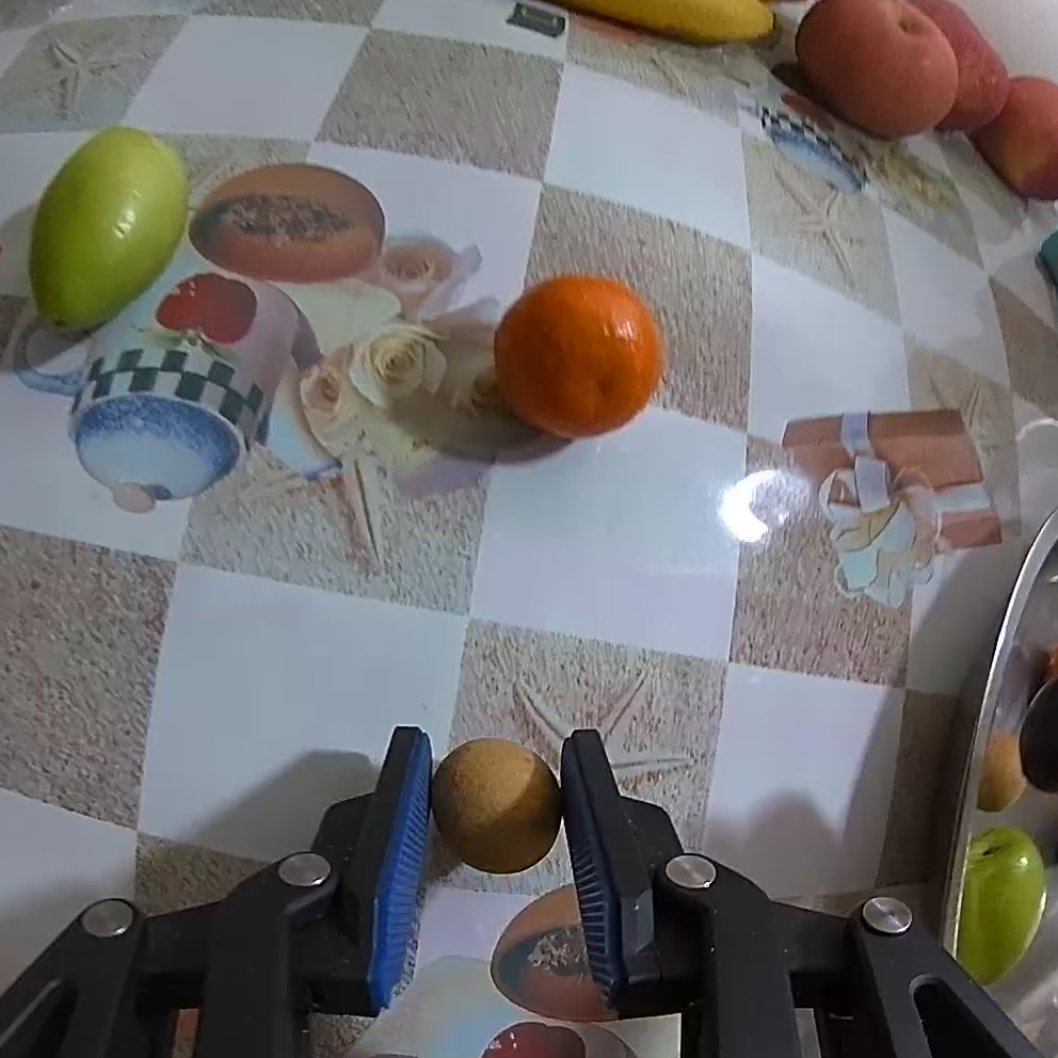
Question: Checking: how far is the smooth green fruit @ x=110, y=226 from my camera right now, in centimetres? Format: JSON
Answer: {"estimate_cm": 11.1}

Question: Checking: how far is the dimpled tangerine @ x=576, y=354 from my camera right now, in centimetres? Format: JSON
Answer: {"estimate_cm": 12.5}

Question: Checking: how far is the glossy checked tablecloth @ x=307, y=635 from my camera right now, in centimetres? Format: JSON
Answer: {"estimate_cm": 13.8}

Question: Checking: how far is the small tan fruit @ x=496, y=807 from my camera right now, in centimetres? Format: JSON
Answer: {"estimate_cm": 11.2}

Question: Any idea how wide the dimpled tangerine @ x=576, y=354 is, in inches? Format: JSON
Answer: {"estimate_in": 1.4}

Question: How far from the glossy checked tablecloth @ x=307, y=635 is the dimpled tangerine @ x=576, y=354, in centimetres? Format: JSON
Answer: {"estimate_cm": 8.2}

